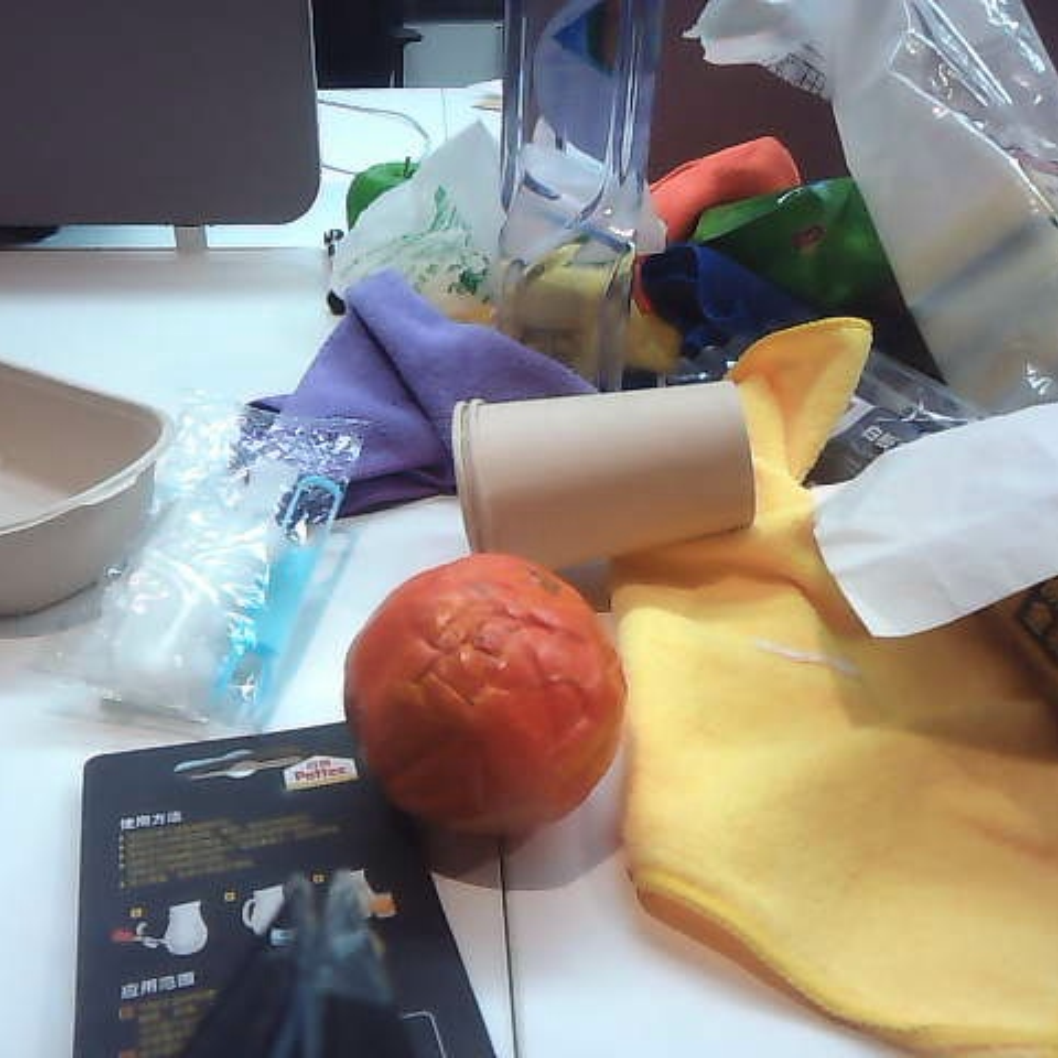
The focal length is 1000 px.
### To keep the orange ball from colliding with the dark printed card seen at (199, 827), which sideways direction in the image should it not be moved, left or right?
left

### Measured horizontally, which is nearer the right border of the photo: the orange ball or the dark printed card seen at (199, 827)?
the orange ball

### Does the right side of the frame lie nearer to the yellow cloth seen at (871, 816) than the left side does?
yes

